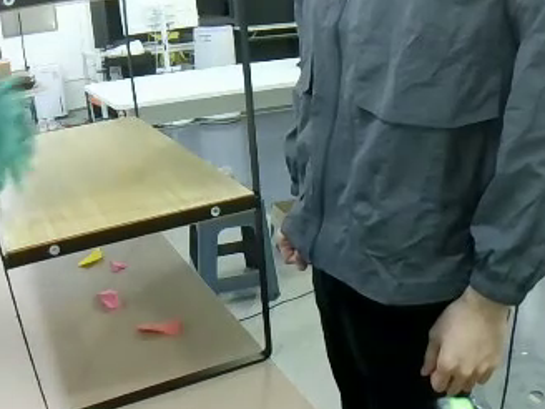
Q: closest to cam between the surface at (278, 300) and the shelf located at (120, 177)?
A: The shelf located at (120, 177) is nearer.
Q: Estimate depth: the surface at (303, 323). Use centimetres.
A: Roughly 222.9 centimetres from the viewpoint.
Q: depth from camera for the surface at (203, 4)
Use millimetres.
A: Depth: 6503 millimetres.
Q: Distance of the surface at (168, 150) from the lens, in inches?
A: Its depth is about 25.0 inches.
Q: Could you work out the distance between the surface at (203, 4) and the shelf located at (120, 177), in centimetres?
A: Around 639.0 centimetres.
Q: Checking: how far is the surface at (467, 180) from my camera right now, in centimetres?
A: That's 60.0 centimetres.
